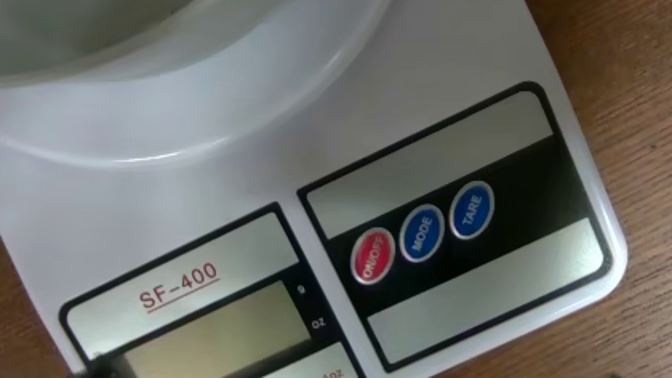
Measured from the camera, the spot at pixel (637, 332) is 147mm away.
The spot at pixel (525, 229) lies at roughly 134mm from the camera.
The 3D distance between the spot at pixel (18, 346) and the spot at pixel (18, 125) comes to 81mm.
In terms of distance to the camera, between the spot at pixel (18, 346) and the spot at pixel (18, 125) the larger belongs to the spot at pixel (18, 346).
